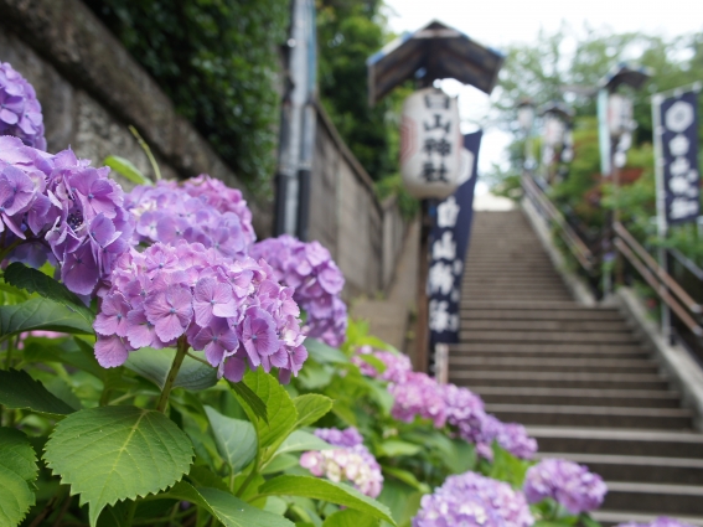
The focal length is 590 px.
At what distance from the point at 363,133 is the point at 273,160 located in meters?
6.10

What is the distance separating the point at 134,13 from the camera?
265 centimetres

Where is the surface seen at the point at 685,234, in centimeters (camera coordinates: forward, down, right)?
(788, -38, 442)

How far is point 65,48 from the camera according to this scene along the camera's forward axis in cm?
200

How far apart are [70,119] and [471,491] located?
184 cm

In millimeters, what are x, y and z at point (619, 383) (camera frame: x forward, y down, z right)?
(6558, 1330, 2960)

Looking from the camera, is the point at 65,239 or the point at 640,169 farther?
the point at 640,169

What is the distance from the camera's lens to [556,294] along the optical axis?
32.8 ft

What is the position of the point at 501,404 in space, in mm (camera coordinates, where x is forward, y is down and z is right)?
(6173, 1479, 1568)

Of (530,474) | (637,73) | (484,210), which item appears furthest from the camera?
(484,210)

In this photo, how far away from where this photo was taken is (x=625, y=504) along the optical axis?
458 cm

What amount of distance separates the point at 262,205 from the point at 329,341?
11.3 feet

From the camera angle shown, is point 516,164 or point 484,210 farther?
point 516,164

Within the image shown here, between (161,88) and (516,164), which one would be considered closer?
(161,88)

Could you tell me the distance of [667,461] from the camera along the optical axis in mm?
5113

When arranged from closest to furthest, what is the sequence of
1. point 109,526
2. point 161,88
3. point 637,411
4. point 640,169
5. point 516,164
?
point 109,526, point 161,88, point 637,411, point 640,169, point 516,164

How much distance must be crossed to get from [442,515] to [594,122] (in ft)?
72.7

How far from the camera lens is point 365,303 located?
768cm

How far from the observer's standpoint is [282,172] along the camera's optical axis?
3884mm

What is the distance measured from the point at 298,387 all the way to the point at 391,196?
10918 mm

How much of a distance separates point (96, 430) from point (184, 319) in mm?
147

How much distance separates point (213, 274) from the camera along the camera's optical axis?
67cm

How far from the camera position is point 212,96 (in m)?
3.48
